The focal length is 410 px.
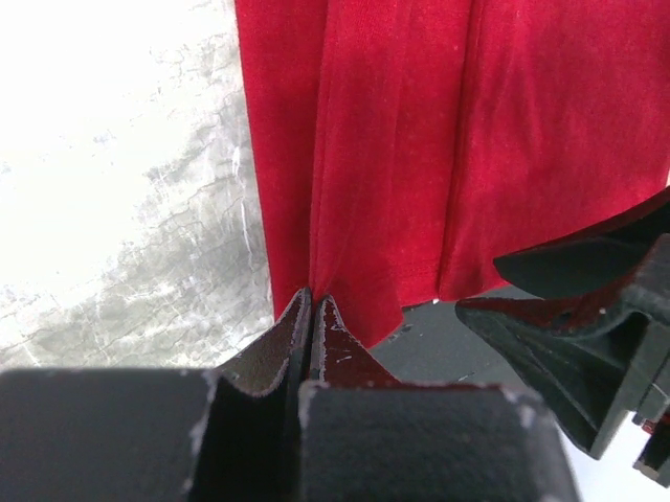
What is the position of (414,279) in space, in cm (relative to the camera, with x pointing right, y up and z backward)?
(4.2, -1.4, -21.3)

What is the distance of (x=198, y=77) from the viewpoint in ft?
0.511

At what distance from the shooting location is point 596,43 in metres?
0.203

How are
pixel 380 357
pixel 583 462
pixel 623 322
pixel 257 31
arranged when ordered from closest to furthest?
pixel 623 322
pixel 257 31
pixel 380 357
pixel 583 462

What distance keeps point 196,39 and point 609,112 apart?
212mm

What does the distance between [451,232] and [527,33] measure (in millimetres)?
97

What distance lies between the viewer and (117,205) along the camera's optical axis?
0.162 metres

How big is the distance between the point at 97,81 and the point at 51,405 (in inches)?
5.89

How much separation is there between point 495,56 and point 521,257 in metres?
0.092

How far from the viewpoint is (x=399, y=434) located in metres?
0.031

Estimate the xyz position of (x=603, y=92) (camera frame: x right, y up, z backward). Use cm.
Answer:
(14.3, 8.5, -21.4)

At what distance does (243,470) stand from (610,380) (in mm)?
136

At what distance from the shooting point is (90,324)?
0.574ft

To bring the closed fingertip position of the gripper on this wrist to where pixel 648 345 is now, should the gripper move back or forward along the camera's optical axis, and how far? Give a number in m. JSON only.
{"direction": "back", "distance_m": 0.054}

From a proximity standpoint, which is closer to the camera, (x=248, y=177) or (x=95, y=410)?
(x=95, y=410)

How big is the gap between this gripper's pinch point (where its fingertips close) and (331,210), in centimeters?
3.5

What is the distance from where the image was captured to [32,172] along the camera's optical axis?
149 mm

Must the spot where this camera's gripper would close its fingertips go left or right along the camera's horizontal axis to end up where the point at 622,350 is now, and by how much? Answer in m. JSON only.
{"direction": "right", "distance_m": 0.083}

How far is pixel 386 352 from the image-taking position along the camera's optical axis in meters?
0.231

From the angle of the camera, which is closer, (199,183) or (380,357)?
(199,183)

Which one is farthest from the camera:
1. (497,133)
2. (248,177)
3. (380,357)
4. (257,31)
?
(380,357)

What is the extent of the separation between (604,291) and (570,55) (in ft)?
0.472

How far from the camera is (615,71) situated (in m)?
0.212

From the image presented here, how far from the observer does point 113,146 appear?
155mm

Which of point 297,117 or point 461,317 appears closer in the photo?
point 297,117

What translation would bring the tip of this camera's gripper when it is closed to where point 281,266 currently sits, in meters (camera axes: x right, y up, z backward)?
(-0.018, 0.012, -0.037)

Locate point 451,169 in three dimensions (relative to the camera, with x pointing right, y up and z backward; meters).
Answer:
(0.058, 0.041, -0.199)
